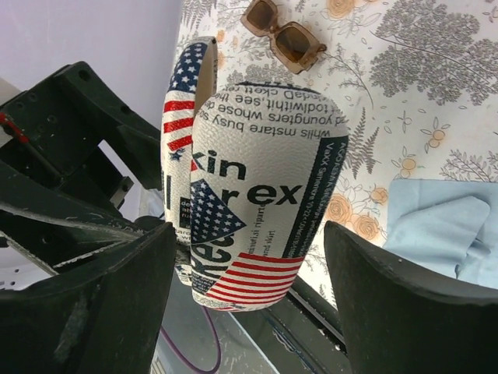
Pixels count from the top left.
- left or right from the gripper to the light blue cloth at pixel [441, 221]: Right.
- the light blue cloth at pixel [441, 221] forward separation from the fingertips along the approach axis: 70 mm.
